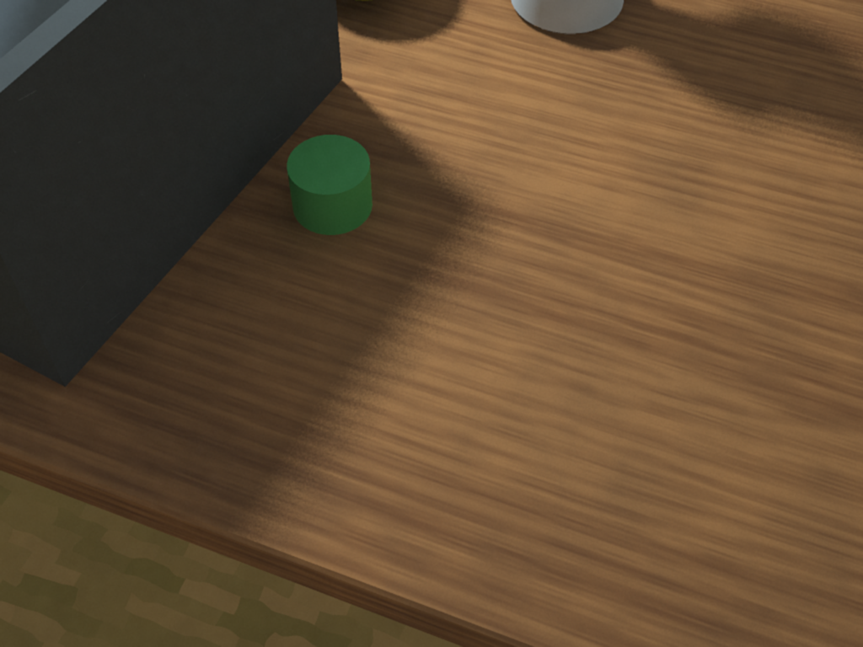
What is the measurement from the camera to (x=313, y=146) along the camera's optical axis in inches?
23.82

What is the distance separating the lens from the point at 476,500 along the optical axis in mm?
515

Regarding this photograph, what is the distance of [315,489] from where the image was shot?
518 millimetres

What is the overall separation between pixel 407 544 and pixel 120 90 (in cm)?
24.2

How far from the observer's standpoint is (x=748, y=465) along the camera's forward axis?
1.727 ft

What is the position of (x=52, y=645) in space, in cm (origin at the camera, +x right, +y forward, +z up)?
(-37.7, 109.8, -32.0)

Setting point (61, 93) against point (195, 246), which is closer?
point (61, 93)

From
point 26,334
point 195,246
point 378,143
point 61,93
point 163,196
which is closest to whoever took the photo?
point 61,93

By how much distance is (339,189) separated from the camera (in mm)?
586

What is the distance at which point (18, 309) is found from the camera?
1.654 feet

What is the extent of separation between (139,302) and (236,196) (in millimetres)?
87

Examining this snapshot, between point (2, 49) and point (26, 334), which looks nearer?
point (26, 334)

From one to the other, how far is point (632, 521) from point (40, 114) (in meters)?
0.314

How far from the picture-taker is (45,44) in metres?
0.445

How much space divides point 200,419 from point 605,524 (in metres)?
0.201

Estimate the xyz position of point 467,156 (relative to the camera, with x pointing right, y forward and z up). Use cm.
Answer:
(2.1, 64.7, 9.8)

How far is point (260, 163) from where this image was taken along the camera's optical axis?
635mm

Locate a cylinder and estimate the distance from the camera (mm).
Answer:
(330, 184), 589 mm
